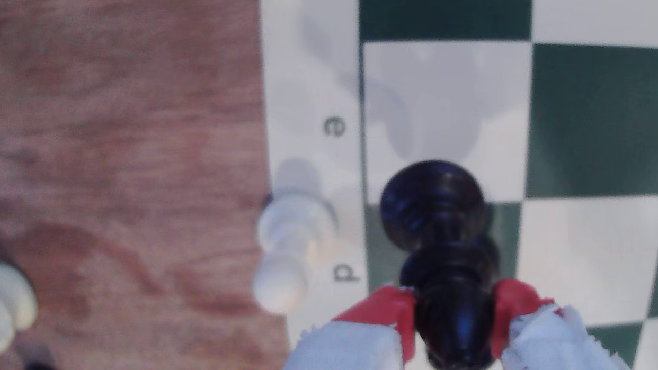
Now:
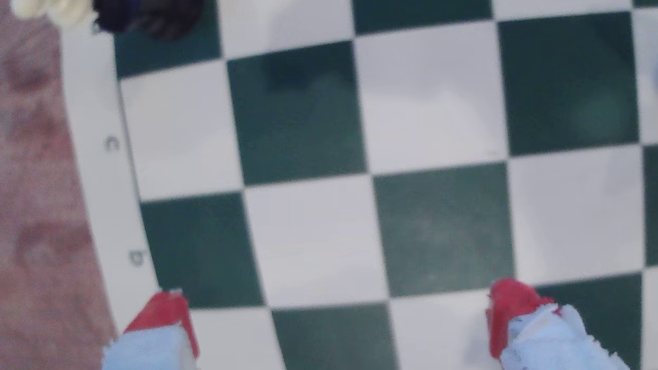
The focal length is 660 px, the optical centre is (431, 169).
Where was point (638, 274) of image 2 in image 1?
out of view
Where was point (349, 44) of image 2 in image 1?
[643, 324]
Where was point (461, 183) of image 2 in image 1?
out of view
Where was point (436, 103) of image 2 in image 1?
out of view
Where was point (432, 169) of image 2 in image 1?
out of view
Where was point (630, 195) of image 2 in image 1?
out of view
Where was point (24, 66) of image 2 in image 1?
[215, 287]
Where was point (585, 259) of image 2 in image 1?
out of view
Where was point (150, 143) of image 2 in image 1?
out of view
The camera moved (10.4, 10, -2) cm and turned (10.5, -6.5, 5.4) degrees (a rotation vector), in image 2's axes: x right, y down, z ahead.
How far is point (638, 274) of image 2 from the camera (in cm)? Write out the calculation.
Match in image 1: out of view, so can't triangulate
Estimated depth ≈ 18.0 cm
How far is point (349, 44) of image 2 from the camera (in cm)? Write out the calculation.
Match in image 1: (643, 324)
Lens distortion: too large to triangulate
Estimated depth ≈ 17.1 cm
